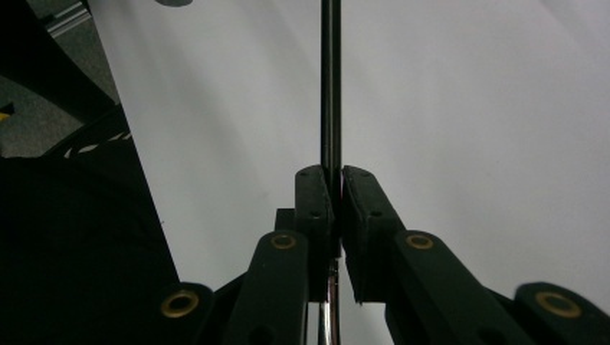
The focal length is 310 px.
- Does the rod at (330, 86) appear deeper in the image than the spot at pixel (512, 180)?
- No.
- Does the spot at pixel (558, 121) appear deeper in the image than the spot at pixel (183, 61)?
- No.
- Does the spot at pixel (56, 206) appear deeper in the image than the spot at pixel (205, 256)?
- Yes.
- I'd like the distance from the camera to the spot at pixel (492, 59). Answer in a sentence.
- The camera is separated from the spot at pixel (492, 59) by 19.7 cm.
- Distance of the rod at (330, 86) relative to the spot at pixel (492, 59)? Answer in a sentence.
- The spot at pixel (492, 59) and the rod at (330, 86) are 16.0 cm apart.
